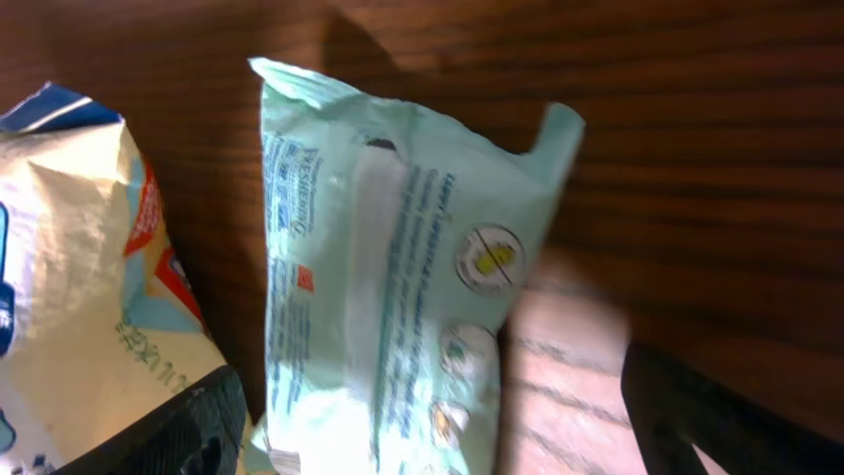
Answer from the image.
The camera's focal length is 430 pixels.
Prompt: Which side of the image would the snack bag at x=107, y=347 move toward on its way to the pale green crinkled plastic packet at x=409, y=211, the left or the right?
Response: right

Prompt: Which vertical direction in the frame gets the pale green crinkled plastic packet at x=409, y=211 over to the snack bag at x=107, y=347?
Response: down

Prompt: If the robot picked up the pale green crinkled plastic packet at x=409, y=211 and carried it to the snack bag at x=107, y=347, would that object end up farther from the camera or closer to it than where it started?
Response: farther

